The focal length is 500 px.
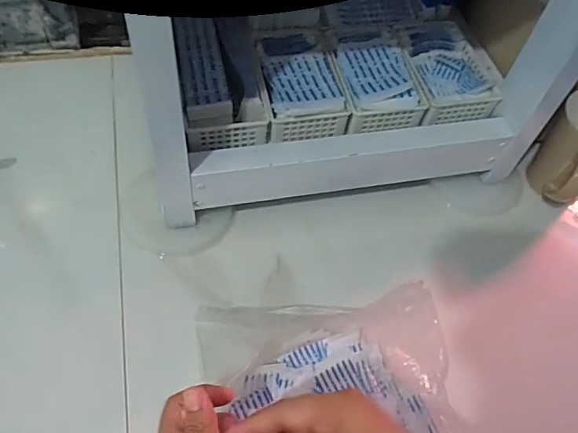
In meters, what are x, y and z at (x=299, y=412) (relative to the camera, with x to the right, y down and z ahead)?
(0.006, 0.106, 0.273)

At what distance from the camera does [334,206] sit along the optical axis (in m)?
0.517

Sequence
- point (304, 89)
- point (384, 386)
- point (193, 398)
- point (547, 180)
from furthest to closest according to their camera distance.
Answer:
point (547, 180) > point (304, 89) > point (384, 386) > point (193, 398)

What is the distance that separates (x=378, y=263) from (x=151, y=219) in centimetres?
22.3

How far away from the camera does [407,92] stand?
476 millimetres

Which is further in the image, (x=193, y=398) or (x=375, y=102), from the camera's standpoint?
(x=375, y=102)

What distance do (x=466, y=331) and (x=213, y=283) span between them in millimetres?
235

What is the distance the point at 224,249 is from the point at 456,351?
0.752 ft

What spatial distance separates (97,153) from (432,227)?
1.178 feet

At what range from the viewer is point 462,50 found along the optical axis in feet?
1.740

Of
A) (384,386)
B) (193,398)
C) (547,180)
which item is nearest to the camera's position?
(193,398)

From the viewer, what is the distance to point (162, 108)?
1.146ft

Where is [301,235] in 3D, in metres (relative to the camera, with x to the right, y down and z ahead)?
(0.012, 0.019, 0.496)

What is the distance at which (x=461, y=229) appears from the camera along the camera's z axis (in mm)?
530

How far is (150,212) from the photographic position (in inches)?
19.46

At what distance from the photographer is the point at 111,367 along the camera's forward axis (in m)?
0.413

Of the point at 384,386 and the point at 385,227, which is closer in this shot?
the point at 384,386

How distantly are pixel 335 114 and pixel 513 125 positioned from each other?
17.0cm

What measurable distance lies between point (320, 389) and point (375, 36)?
353 millimetres

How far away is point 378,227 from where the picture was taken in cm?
50.5

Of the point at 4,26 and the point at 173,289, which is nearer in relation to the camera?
the point at 173,289

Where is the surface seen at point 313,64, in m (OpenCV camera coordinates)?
(0.024, -0.148, 0.490)

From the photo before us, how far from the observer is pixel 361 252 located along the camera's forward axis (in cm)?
49.1
